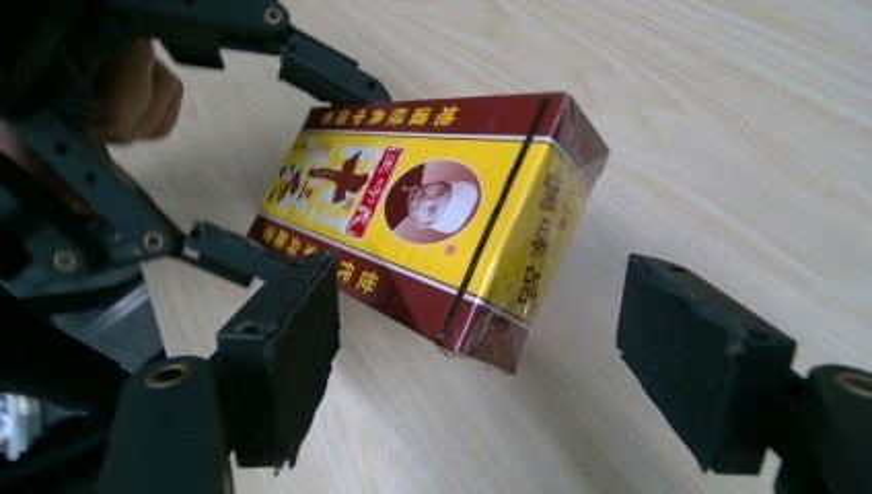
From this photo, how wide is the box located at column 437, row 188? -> ~58 mm.
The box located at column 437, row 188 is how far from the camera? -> ~110 mm.
